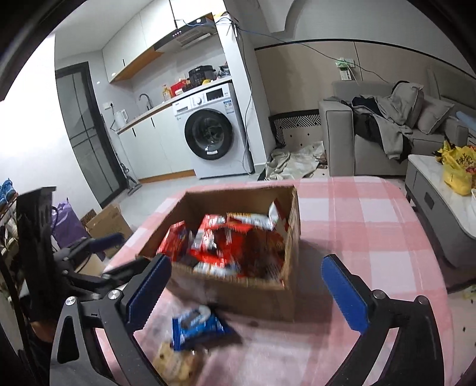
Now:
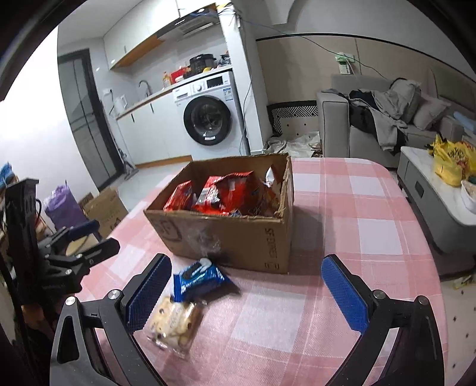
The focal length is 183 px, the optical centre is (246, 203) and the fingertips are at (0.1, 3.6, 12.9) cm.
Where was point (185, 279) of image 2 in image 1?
[184, 328]
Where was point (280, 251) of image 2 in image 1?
[284, 309]
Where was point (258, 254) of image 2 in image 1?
[260, 307]
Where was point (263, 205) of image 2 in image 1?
[265, 255]
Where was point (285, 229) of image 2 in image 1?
[289, 292]
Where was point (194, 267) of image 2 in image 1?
[193, 315]
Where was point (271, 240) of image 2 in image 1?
[273, 301]
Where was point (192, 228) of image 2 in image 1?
[187, 281]
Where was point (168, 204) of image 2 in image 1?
[161, 249]
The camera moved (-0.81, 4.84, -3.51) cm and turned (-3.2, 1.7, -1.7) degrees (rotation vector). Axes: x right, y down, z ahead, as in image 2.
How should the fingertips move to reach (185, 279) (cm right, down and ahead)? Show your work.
Match in image 1: (184, 328)
Lens distortion: too large to triangulate
Depth ≈ 23.7 cm
Right of the camera ≈ -8.8 cm
Down from the camera ≈ 10.9 cm
From the fingertips = (right, down, depth) - fingertips = (-8.8, 10.9, 23.7) - (0.1, 3.6, 12.9) = (-8.9, 7.3, 10.8) cm
Between the fingers? no
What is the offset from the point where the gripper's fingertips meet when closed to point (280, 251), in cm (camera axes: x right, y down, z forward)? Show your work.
Match in image 1: (284, 309)
Lens distortion: too large to triangulate
Depth ≈ 21.8 cm
Right of the camera ≈ 4.3 cm
Down from the camera ≈ 5.9 cm
From the fingertips = (right, down, depth) - fingertips = (4.3, 5.9, 21.8) - (0.1, 3.6, 12.9) = (4.2, 2.3, 8.9) cm
Between the fingers? no
